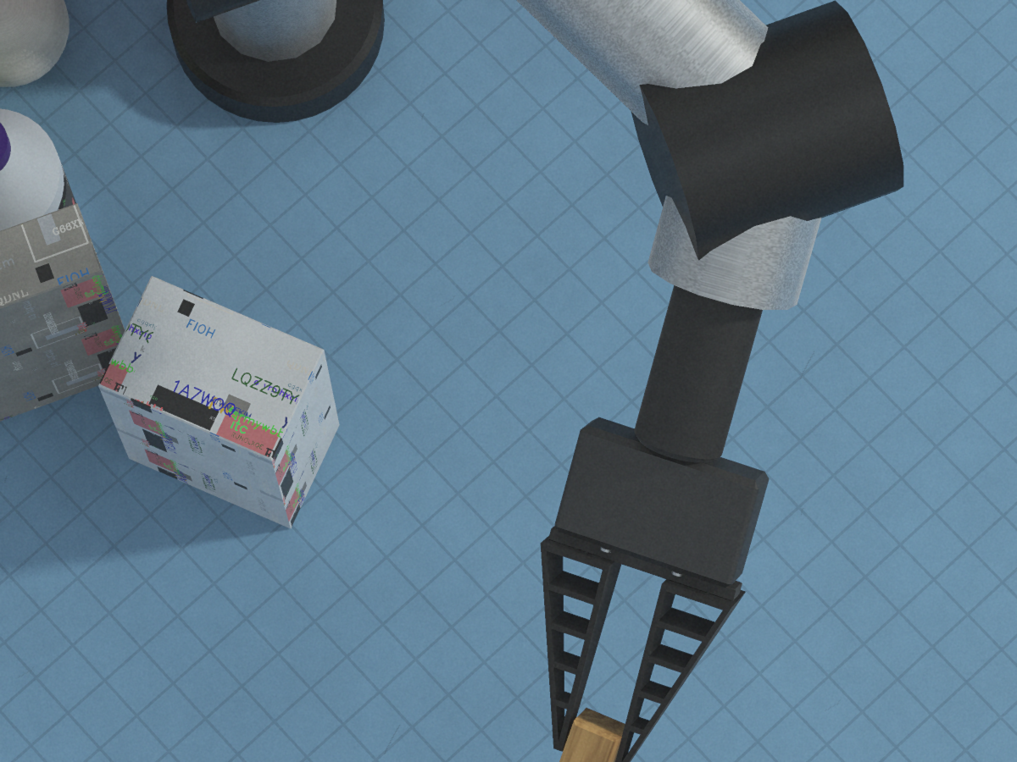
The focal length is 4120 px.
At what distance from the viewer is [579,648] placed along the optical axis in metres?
2.142

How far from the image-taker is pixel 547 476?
7.103 ft

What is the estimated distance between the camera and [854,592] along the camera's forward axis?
214.8cm

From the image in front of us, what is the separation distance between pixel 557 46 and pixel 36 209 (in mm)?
318

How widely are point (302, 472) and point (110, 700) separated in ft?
0.515

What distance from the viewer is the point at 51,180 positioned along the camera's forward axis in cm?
207.8

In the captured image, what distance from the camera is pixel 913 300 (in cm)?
218.7

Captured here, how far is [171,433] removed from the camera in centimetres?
205.4

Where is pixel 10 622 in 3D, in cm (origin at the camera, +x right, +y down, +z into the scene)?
(-26.0, 12.6, 214.8)

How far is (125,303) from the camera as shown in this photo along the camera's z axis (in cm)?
219.1

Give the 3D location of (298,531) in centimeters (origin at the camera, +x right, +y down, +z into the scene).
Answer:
(-11.0, 7.9, 215.9)

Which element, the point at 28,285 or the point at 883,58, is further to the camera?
the point at 883,58

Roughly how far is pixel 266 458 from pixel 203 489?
6.15 inches

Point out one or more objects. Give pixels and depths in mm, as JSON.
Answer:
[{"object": "box", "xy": [221, 401], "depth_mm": 2018}]

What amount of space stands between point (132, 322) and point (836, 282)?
0.395 metres

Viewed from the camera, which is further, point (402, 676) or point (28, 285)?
point (402, 676)

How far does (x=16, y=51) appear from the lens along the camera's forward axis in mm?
2169
